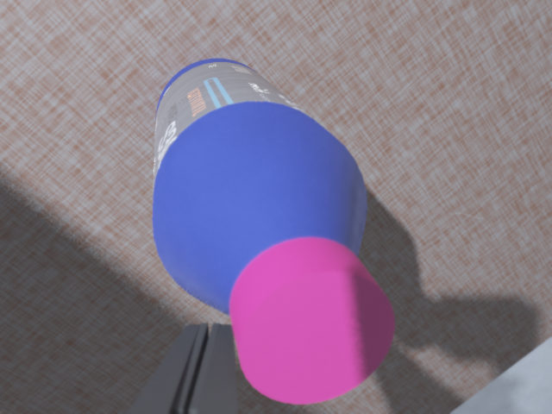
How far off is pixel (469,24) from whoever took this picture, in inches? 9.9in.
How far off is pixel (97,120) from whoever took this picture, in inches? 9.1in.
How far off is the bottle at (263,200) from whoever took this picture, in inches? 4.2in.
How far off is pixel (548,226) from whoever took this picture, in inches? 12.5in.
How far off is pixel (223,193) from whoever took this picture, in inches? 4.4in.
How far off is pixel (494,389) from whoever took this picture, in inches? 56.3in.
